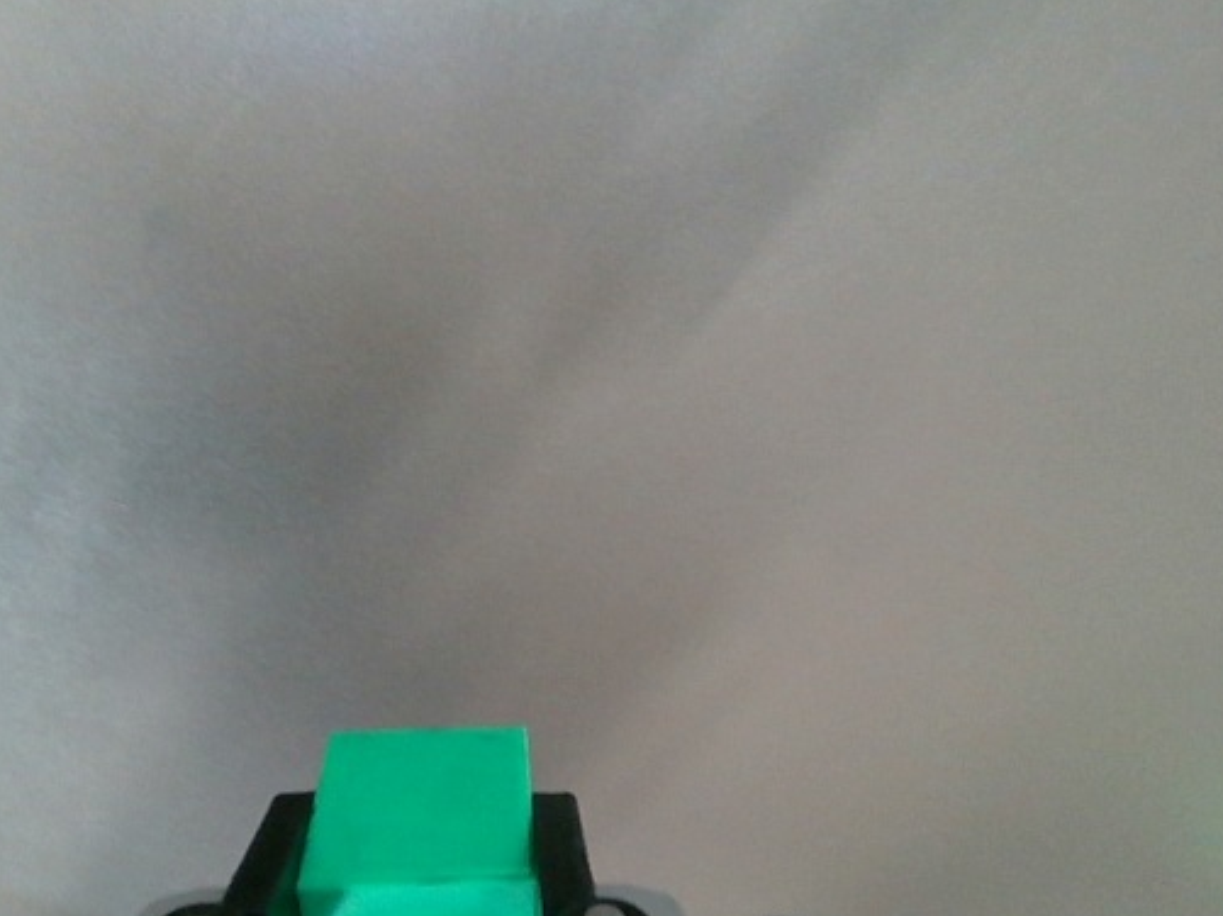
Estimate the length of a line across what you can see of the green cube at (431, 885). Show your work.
Physical size ≈ 3.4 cm
Edge pixels: (298, 888), (536, 883)
Apparent size = sqrt((536 - 298)^2 + (888 - 883)^2) = 238 px
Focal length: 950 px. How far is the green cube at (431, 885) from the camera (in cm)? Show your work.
Distance = focal length * physical size / apparent size = 950 * 3.4 / 238 = 13.6 cm
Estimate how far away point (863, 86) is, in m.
0.224
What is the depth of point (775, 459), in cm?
27.3
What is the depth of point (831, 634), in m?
0.308
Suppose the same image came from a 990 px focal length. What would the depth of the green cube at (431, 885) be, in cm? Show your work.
Distance = focal length * physical size / apparent size = 990 * 3.4 / 238 = 14.1 cm
